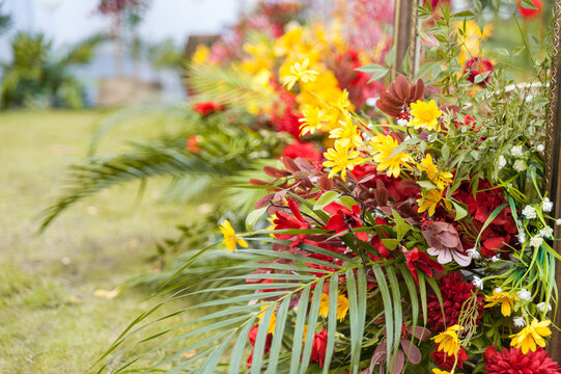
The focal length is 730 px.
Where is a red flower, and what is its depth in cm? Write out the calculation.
Position in the image: (483, 212)
Edges: (467, 182), (504, 247)
Size in pixels = sqrt((504 - 467)^2 + (247 - 182)^2) = 75 px
Actual size ≈ 11.2 cm
Distance = focal length * actual size / size in pixels = 730 * 11.2 / 75 = 109.0 cm
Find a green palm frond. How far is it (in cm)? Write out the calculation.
Position in the image: (152, 164)
Edges: (43, 212), (262, 141)
Size in pixels = sqrt((262 - 43)^2 + (212 - 141)^2) = 230 px
Actual size ≈ 56.0 cm
Distance = focal length * actual size / size in pixels = 730 * 56.0 / 230 = 177.7 cm
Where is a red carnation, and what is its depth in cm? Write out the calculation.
Position in the image: (451, 301)
Edges: (430, 328), (467, 283)
Size in pixels = sqrt((467 - 430)^2 + (328 - 283)^2) = 58 px
Actual size ≈ 8.6 cm
Distance = focal length * actual size / size in pixels = 730 * 8.6 / 58 = 108.2 cm
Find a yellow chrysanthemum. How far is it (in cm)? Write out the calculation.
Position in the image: (389, 156)
Edges: (374, 136), (400, 171)
Size in pixels = sqrt((400 - 374)^2 + (171 - 136)^2) = 44 px
Actual size ≈ 6.2 cm
Distance = focal length * actual size / size in pixels = 730 * 6.2 / 44 = 102.9 cm
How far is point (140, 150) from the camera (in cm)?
178.7
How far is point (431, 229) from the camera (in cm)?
105.3
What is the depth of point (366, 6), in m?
1.990
